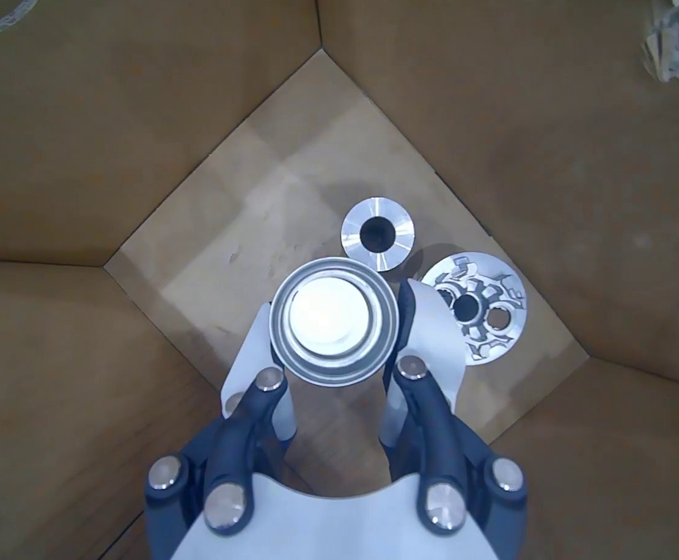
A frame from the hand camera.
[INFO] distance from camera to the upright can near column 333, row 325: 9.5 centimetres.
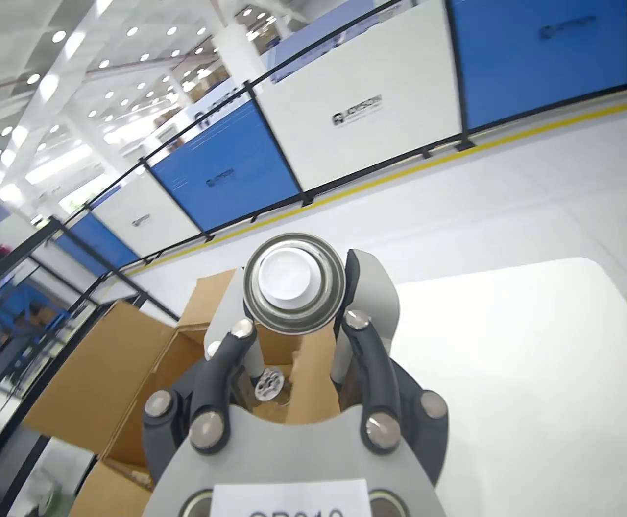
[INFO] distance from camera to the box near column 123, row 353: 39.7 centimetres.
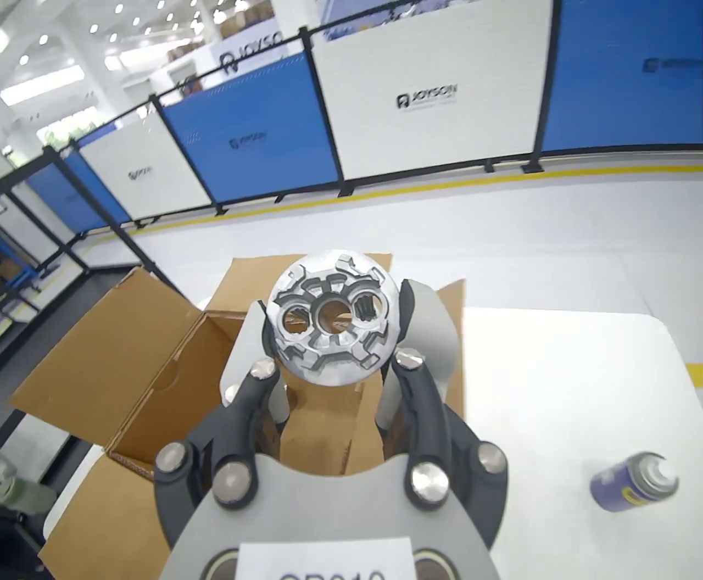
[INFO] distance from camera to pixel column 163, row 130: 234.8 centimetres.
